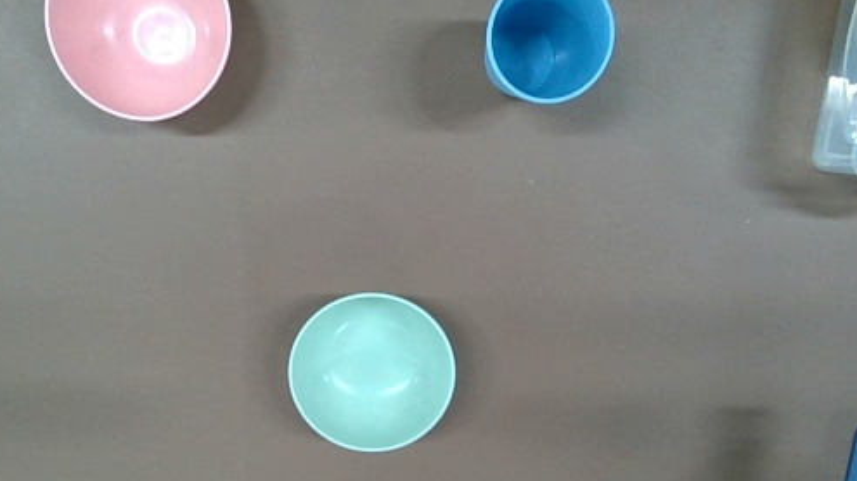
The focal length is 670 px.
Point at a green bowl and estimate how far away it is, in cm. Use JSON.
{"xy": [373, 365], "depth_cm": 58.9}
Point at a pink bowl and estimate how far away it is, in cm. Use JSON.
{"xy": [139, 25], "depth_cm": 52.1}
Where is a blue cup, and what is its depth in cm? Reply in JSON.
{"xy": [551, 25], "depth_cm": 49.7}
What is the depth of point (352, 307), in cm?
57.2
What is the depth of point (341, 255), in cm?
57.3
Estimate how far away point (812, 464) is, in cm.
61.3
